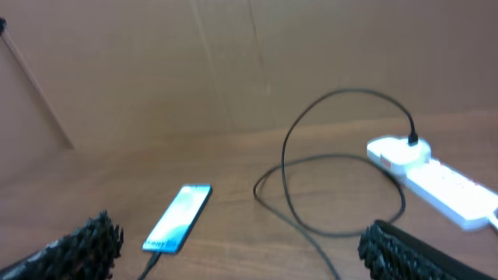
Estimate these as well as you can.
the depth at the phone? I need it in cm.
Around 42.7 centimetres.
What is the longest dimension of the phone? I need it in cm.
Around 15.9 centimetres.
